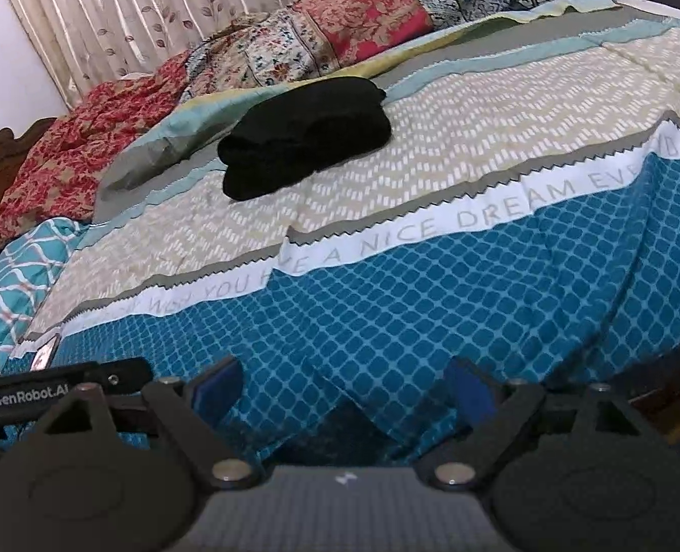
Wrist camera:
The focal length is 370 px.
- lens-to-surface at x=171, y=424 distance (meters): 0.07
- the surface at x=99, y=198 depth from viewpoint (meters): 0.83
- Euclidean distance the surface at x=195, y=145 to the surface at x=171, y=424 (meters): 0.85
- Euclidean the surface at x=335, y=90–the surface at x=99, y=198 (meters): 0.74
